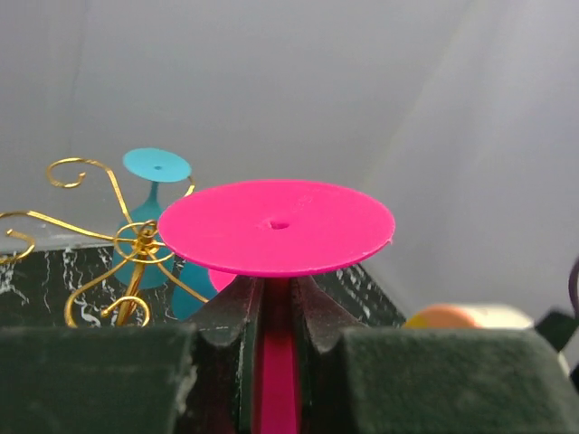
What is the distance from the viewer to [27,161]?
58.4 cm

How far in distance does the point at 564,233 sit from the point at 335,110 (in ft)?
1.76

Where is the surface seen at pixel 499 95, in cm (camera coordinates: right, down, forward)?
(46.9, -26.8, 75.7)

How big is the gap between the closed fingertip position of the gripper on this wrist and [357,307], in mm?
774

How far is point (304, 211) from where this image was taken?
120mm

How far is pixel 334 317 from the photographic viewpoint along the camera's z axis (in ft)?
0.28

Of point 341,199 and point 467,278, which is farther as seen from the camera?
point 467,278

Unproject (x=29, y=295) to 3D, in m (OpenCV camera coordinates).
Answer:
(-0.423, 0.127, 0.585)

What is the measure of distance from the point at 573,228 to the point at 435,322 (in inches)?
12.81

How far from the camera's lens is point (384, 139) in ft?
3.29

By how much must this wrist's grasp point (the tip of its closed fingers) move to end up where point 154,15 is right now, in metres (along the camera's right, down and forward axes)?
(-0.200, -0.338, 0.400)

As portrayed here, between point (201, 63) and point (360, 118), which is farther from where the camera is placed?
point (360, 118)

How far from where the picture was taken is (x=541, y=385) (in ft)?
0.10

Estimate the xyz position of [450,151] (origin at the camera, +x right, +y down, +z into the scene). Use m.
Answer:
(0.407, -0.165, 0.853)

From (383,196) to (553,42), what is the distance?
50.5cm

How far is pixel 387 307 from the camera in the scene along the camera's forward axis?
918mm

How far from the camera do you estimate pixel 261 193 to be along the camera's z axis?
0.14m

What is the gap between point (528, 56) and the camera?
0.71m

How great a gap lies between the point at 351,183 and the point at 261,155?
1.143 ft

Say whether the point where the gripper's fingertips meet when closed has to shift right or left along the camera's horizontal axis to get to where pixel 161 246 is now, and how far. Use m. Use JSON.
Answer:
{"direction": "left", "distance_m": 0.119}

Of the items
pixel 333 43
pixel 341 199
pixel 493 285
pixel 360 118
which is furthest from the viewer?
pixel 360 118

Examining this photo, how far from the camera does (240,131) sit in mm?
761

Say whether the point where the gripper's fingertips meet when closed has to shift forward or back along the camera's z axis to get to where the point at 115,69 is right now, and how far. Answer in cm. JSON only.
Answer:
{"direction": "forward", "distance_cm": 41.8}

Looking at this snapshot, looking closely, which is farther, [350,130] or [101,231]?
[350,130]

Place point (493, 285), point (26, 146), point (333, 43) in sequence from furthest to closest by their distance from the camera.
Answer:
1. point (493, 285)
2. point (333, 43)
3. point (26, 146)

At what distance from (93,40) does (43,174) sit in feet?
0.81

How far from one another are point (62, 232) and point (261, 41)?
0.53 metres
